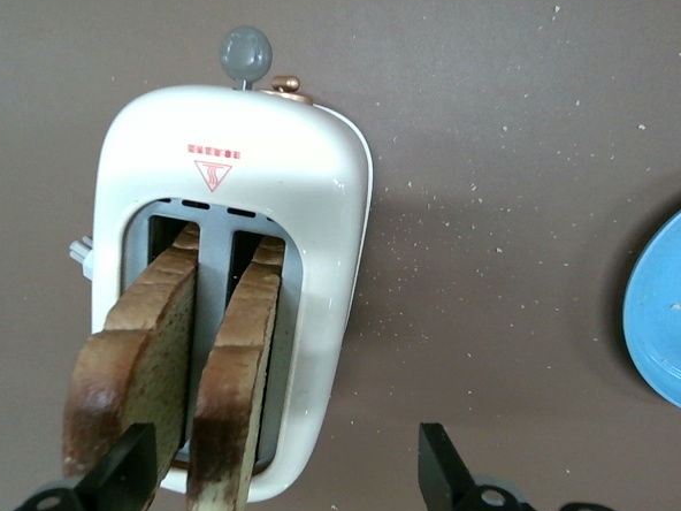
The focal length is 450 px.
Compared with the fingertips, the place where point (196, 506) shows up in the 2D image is lower.
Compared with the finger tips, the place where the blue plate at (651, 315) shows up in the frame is higher.
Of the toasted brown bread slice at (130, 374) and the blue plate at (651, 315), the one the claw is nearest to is the toasted brown bread slice.
